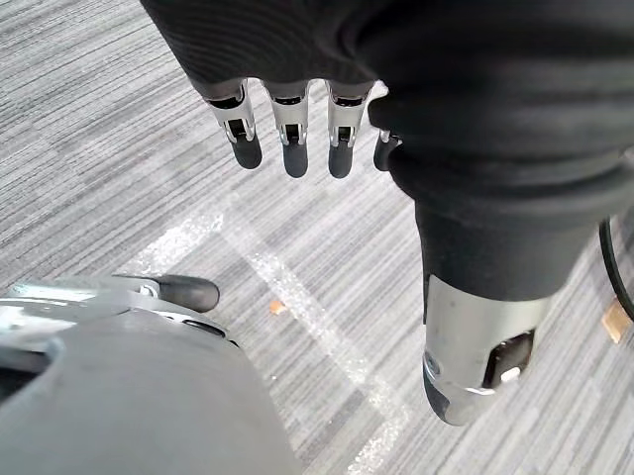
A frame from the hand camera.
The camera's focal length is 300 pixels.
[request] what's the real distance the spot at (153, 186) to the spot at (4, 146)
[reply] 0.223 m
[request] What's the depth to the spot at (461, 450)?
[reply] 0.673 m
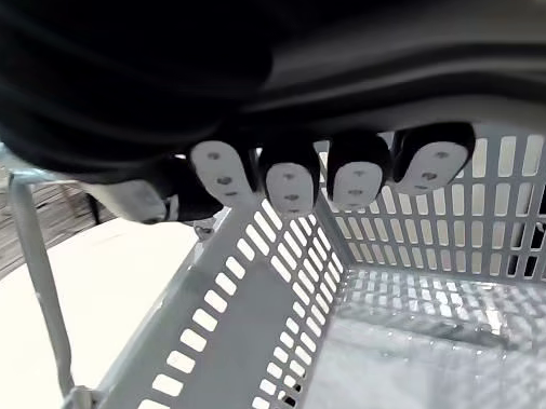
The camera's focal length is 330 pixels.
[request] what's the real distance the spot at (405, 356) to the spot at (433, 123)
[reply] 0.264 m
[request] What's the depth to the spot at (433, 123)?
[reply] 0.066 m
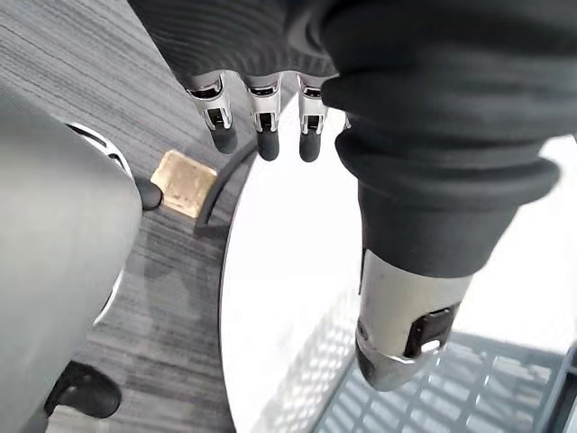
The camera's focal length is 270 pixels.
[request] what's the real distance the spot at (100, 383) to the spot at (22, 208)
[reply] 0.564 m
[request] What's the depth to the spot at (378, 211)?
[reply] 0.065 m
